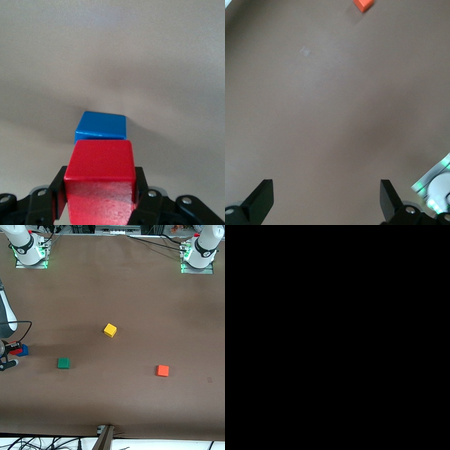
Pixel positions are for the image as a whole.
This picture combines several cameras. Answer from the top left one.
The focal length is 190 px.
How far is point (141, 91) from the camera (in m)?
0.213
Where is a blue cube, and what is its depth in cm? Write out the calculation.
Pixel: (100, 126)
Edges: (77, 127), (126, 127)
Apparent size = 126 - 77 = 49 px
True size ~ 5.1 cm
Distance = focal length * true size / apparent size = 190 * 5.1 / 49 = 19.8 cm
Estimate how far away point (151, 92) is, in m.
0.213
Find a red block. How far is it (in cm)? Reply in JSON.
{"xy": [99, 179], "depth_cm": 13.6}
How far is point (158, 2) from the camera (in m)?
0.178
